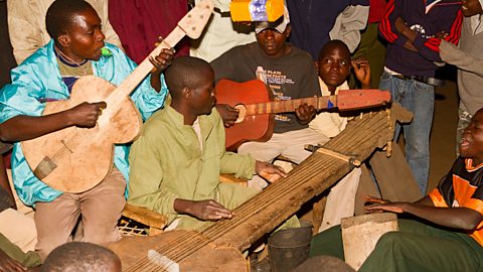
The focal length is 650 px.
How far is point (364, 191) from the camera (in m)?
5.00
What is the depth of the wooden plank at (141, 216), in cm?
365.6
